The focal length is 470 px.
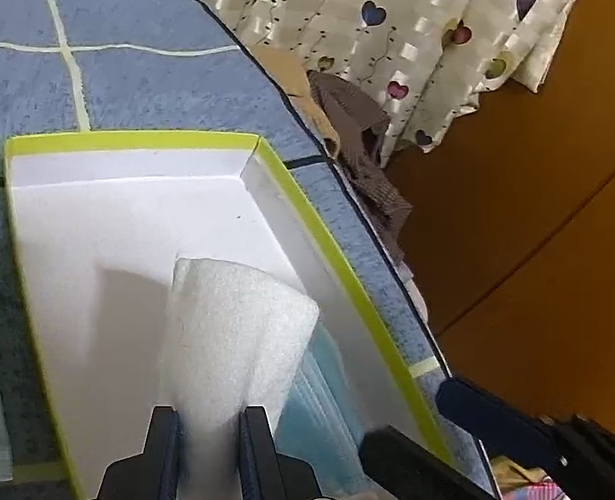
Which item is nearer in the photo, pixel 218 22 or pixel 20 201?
pixel 20 201

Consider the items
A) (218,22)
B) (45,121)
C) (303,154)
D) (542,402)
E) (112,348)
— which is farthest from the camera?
(542,402)

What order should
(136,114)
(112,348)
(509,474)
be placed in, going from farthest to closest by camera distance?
(509,474) > (136,114) > (112,348)

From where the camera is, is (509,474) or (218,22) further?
(509,474)

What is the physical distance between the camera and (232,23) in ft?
2.02

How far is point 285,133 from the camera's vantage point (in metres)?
0.34

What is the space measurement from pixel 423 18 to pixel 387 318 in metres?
0.68

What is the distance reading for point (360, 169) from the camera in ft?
2.56

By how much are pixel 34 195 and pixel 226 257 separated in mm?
107

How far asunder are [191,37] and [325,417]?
35.1 cm

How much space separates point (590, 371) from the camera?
771 millimetres

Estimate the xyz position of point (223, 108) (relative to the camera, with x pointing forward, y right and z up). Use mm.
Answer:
(331, -58, 105)

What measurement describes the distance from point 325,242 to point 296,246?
0.02 meters

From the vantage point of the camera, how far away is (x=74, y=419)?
152mm

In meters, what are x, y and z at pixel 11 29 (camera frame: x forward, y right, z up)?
(0.299, -0.230, 0.194)

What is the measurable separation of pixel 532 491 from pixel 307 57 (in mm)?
882

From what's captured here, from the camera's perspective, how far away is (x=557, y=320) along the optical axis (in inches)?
32.65

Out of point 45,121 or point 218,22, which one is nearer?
point 45,121

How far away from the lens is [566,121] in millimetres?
776

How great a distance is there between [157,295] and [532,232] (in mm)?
839

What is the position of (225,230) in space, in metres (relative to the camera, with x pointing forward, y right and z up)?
(0.259, -0.046, 0.011)

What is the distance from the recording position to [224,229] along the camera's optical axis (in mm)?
259

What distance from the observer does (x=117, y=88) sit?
0.980 feet
